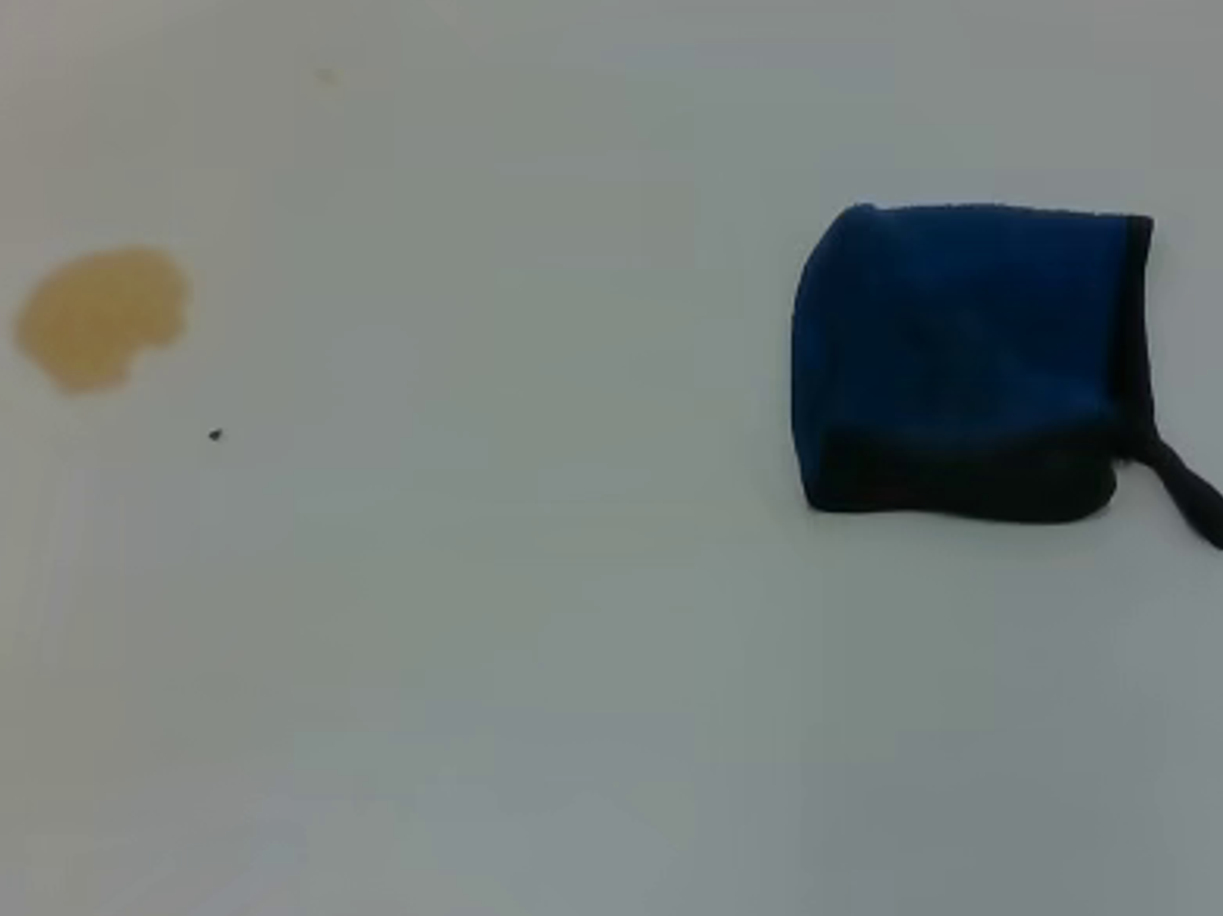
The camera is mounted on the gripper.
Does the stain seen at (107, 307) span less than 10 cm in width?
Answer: yes
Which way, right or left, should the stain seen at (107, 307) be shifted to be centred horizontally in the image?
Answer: right
